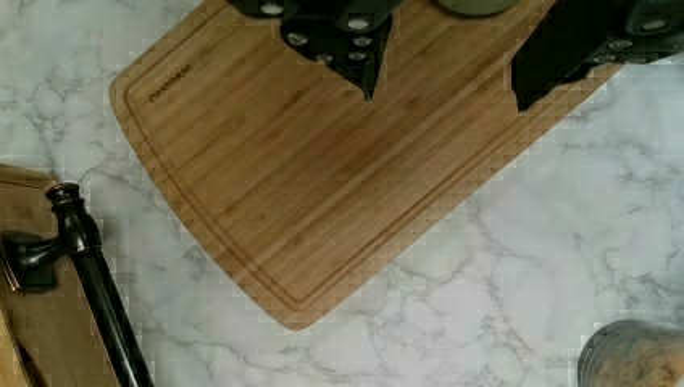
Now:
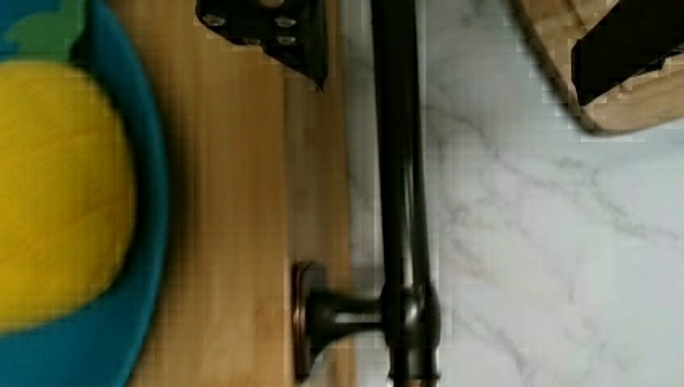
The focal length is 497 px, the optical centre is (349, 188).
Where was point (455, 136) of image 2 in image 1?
[215, 356]
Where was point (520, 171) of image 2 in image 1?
[263, 365]
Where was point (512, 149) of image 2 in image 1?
[253, 352]
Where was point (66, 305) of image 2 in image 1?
out of view
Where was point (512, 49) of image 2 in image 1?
[231, 285]
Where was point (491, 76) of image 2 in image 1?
[224, 308]
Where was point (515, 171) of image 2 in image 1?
[260, 367]
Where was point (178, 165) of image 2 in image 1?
out of view
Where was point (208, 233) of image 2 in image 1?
out of view
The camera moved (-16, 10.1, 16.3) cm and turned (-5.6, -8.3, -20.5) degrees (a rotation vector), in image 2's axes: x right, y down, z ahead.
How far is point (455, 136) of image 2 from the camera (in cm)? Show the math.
In image 1: (215, 356)
Lens distortion: small
Corrected for the turn = (215, 356) rotated by (5.6, 8.3, 20.5) degrees = (252, 258)
Shift in x = 252 - 455 = -203 px
Pixels from centre = 252 - 349 = -97 px
Depth = (focal length * move right - pixels from centre * move ahead) / shift = (497 * (-16) - (-97) * 16.3) / (-203) = (-7952 - (-1581.1)) / (-203) = -6370.9 / (-203) = 31.4 cm
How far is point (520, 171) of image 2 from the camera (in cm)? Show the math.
In image 1: (263, 365)
Lens distortion: small
Corrected for the turn = (263, 365) rotated by (5.6, 8.3, 20.5) degrees = (290, 283)
Shift in x = 290 - 520 = -230 px
Pixels from centre = 290 - 349 = -59 px
Depth = (focal length * move right - pixels from centre * move ahead) / shift = (497 * (-16) - (-59) * 16.3) / (-230) = (-7952 - (-961.7)) / (-230) = -6990.3 / (-230) = 30.4 cm
